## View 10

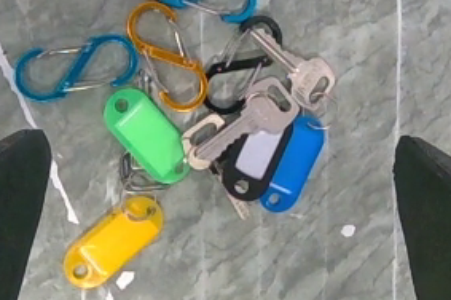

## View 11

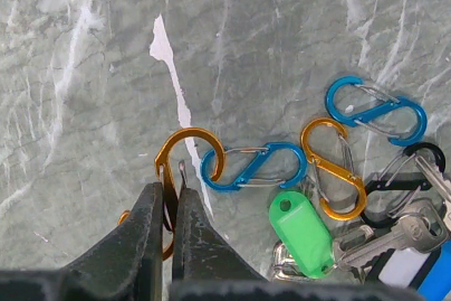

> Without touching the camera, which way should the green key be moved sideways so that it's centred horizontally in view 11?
left
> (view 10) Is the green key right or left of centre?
left
